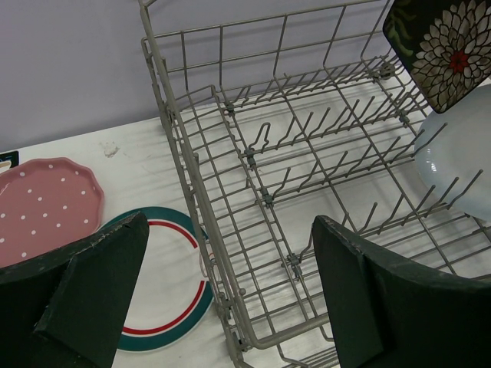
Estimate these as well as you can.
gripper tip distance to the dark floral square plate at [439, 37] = 44.4 centimetres
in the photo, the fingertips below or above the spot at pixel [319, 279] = above
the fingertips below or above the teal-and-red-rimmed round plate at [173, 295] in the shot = above
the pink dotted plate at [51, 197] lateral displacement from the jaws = 29.5 centimetres to the left
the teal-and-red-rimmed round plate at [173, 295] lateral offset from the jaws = 8.9 centimetres to the left
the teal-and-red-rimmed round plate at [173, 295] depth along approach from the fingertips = 6.7 centimetres
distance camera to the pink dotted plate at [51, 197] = 47.5 centimetres
